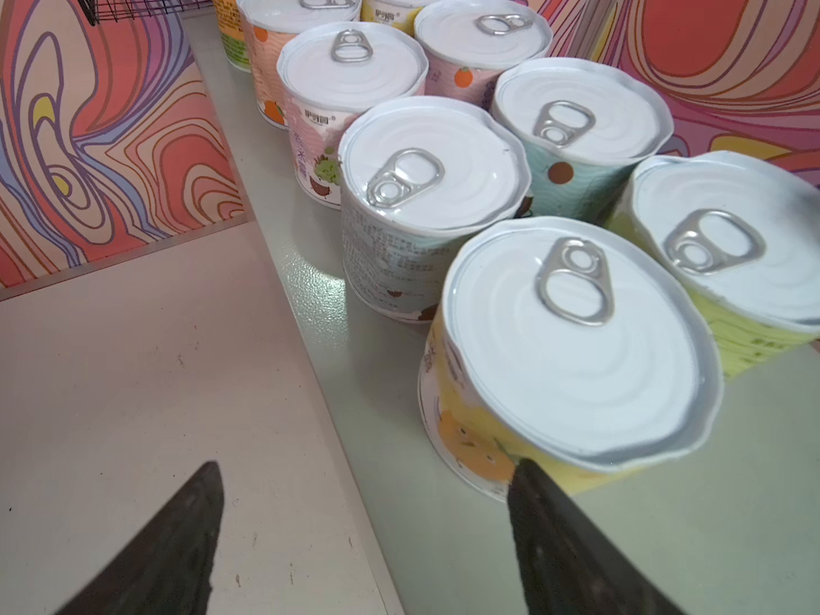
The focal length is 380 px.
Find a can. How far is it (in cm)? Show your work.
Location: (346, 66)
Endpoints: (293, 153), (383, 25)
Size in the image = sqrt((383 - 293)**2 + (153 - 25)**2) = 156 px
Real size ~ 8.4 cm
Distance from the camera = focal length * real size / size in the image = 380 * 8.4 / 156 = 20.5 cm
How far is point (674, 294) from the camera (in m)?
0.110
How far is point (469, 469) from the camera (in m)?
0.130
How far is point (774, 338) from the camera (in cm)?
11.7
